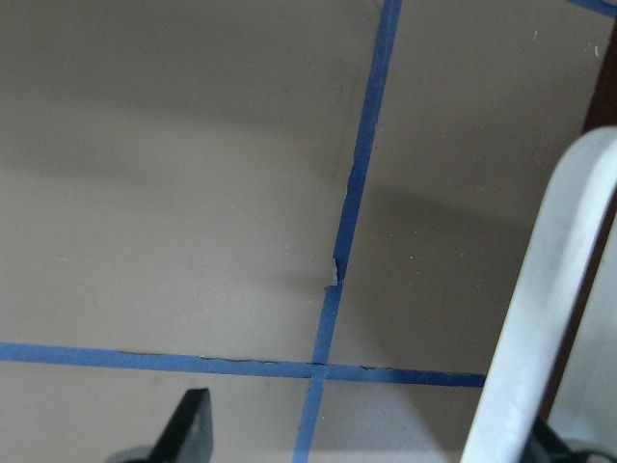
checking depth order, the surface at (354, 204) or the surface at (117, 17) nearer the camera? the surface at (117, 17)
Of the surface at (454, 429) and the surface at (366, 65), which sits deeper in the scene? the surface at (454, 429)
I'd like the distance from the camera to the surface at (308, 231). about 9.9 inches
